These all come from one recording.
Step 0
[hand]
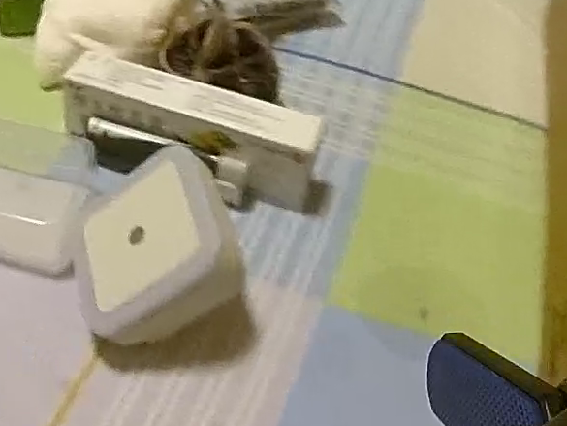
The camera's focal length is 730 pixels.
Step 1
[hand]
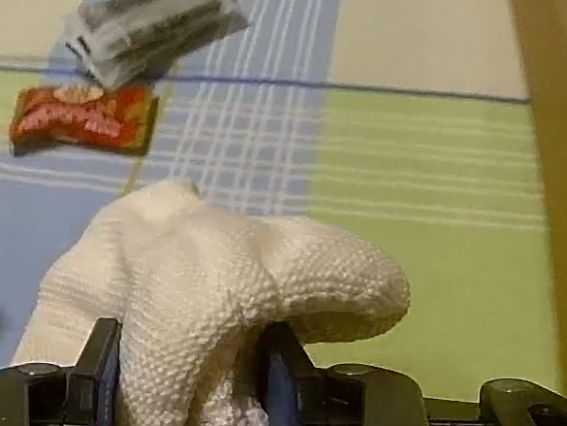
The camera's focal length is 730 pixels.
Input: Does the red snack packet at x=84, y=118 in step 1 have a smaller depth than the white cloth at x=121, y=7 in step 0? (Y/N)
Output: Y
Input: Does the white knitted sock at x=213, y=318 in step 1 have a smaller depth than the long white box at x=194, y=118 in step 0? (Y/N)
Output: Y
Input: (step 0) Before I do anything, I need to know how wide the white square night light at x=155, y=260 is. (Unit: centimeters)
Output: 6.7cm
